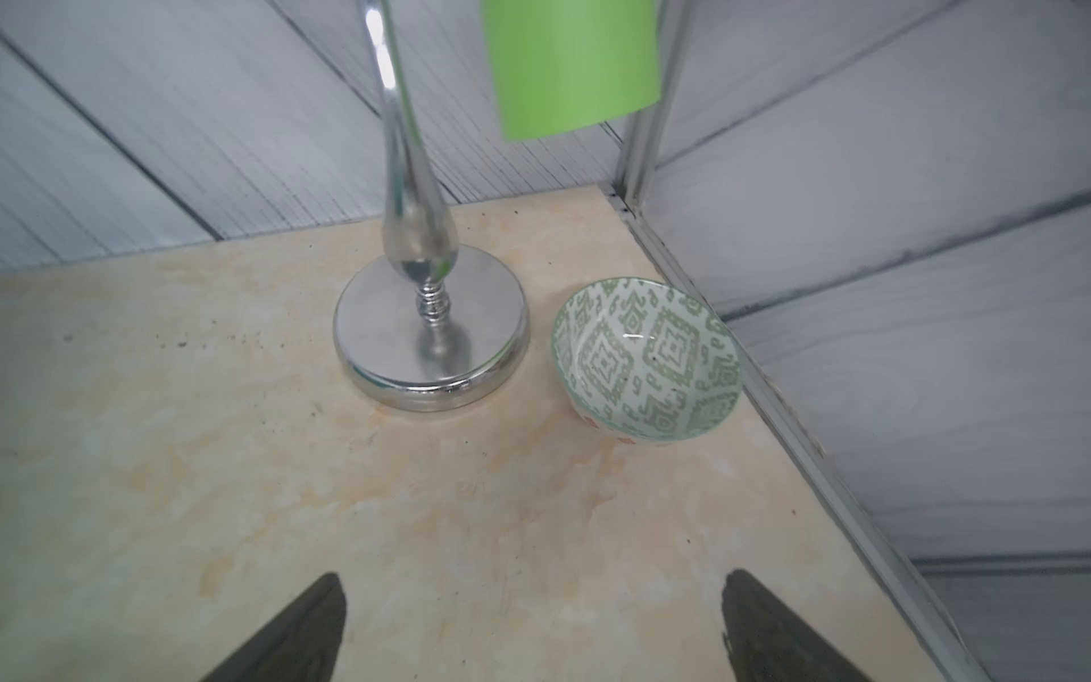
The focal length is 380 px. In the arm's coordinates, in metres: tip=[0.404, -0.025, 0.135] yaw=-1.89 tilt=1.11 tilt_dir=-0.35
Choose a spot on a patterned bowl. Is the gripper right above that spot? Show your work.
Patterned bowl: pixel (647, 360)
Where the gripper would land: (523, 624)
Gap right in the picture ≈ 0.075 m
Gap up in the picture ≈ 0.134 m
Picture right, in the arm's axes = (cos(yaw), sin(yaw)) = (cos(-1.89), sin(-1.89)) = (-0.314, -0.949)
Picture up, in the arm's axes = (-sin(yaw), cos(yaw)) = (0.949, -0.314)
Move = gap right × picture right + gap up × picture up = 0.075 × (-0.314, -0.949) + 0.134 × (0.949, -0.314) = (0.104, -0.113) m
Goal = tip + move = (0.404, -0.025) + (0.104, -0.113) = (0.508, -0.138) m
Distance to move = √(0.104² + (-0.113)²) = 0.154 m
Lined up (within 0.02 m)? 0.154 ≥ 0.02, so no
